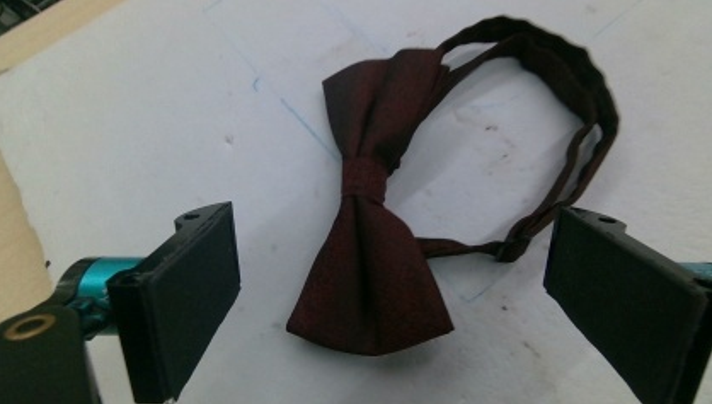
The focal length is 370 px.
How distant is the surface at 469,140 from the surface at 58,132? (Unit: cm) 20.9 centimetres
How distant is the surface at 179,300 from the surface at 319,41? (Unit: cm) 16.1 centimetres
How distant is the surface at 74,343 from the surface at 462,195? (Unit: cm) 13.2 centimetres
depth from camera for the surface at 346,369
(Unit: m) 0.133 metres
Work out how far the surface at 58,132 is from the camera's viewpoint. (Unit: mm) 191 millimetres
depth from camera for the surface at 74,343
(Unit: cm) 5.3 centimetres
